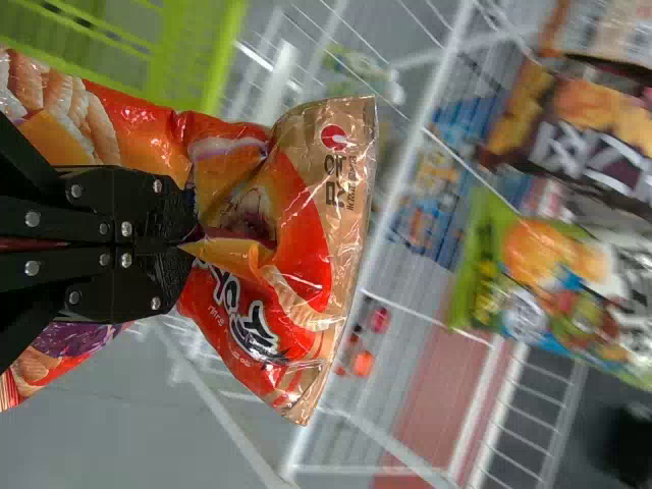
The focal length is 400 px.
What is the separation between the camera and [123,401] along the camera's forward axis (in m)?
0.496

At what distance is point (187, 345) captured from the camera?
554 millimetres

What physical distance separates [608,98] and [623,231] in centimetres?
13.5

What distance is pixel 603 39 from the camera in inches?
16.83

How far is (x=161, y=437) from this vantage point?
1.719 ft

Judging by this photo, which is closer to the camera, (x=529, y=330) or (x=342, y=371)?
(x=529, y=330)

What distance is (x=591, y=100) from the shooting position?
1.290ft

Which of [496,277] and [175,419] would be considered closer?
[496,277]

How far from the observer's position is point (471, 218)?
44.5 centimetres

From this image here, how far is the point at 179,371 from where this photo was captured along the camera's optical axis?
53.7 centimetres

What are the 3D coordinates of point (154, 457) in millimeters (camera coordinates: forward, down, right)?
(519, 282, -230)

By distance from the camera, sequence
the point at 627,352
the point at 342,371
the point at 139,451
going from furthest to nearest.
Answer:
the point at 342,371, the point at 139,451, the point at 627,352

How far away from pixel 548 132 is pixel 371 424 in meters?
0.444

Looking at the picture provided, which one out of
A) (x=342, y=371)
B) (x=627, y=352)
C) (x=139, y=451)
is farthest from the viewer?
(x=342, y=371)

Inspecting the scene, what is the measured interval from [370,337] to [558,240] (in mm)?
297

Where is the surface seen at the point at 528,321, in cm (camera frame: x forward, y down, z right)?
(39.1, 7.8, 19.4)

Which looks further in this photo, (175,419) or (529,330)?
(175,419)

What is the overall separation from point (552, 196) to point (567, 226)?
110mm

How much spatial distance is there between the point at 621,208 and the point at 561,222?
55 mm

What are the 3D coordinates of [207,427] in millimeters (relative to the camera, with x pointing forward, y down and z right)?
(562, 262, -173)

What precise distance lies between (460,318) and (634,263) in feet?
0.565

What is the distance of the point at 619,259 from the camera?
0.388 m

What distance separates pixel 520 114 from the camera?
0.421 m
